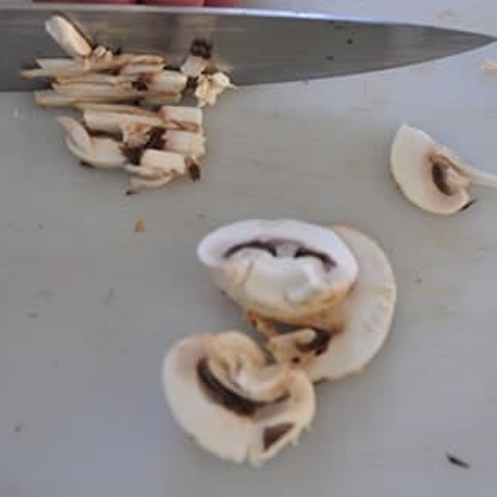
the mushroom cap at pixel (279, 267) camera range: 334 mm
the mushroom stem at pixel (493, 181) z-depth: 376 mm
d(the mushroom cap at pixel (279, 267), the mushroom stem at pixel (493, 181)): 74 mm
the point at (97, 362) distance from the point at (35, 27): 95 mm
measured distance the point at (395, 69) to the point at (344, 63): 17 mm
